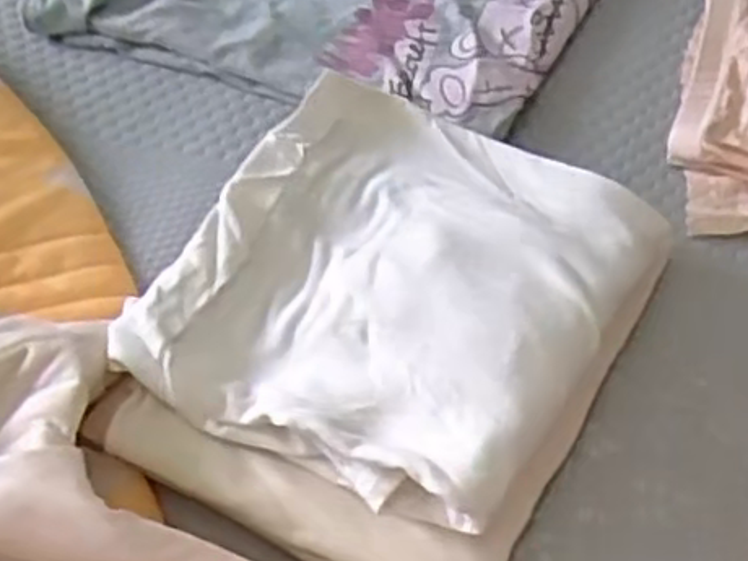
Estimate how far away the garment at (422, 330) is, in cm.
48.7
